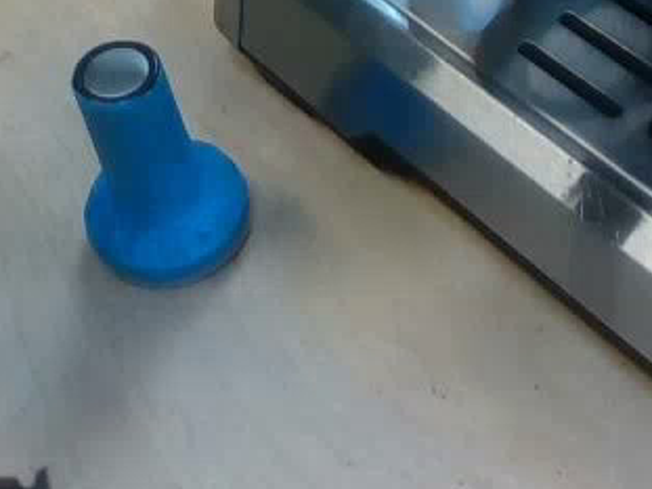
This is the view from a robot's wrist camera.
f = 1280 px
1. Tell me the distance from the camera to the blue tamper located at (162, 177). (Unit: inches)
14.4 inches
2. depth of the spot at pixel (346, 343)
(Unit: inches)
14.5 inches
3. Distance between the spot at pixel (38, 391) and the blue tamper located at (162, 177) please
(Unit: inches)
2.8 inches
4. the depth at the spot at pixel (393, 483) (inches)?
13.4 inches
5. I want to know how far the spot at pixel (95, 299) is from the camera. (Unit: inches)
15.3 inches
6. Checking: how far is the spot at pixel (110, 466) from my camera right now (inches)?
13.9 inches
